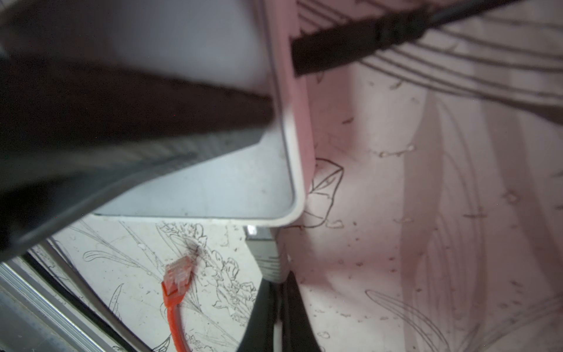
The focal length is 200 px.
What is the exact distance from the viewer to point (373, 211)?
0.072 meters

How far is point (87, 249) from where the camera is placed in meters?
0.153

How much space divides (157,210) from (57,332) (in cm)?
38.7

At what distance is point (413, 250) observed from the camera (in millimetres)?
73

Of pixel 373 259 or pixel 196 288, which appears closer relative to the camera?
pixel 373 259

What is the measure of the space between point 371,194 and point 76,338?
414 mm

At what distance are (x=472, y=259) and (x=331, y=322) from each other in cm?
6.9

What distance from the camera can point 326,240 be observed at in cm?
8.3

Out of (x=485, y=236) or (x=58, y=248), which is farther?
(x=58, y=248)

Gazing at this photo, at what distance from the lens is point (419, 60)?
0.051 meters

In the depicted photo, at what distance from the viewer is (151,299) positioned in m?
0.155

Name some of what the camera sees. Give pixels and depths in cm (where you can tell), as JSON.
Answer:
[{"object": "white switch", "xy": [228, 188], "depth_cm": 5.8}, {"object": "grey plug", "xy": [264, 253]}, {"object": "orange cable", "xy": [176, 289]}]

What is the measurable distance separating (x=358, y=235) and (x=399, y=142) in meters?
0.037

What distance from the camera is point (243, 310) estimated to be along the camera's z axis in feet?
0.401

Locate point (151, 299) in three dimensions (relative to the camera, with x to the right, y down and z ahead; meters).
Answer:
(-0.098, 0.094, 0.156)

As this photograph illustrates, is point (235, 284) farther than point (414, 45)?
Yes

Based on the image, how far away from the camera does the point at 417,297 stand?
0.081m

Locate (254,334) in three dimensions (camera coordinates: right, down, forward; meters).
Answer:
(-0.007, 0.047, 0.061)
